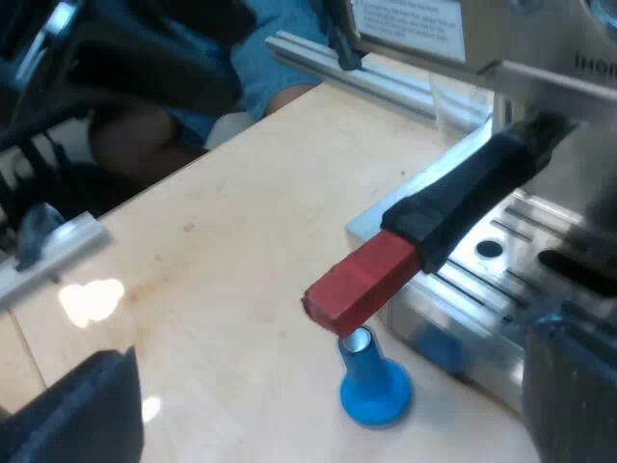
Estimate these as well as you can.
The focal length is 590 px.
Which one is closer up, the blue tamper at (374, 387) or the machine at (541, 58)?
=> The machine.
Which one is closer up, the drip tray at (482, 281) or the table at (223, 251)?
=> The drip tray.
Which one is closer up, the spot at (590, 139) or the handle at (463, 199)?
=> The handle at (463, 199).
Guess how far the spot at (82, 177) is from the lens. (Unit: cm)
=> 152.1 cm.
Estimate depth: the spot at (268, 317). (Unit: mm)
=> 494 mm.
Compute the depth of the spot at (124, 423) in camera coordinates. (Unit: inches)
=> 3.8 in.
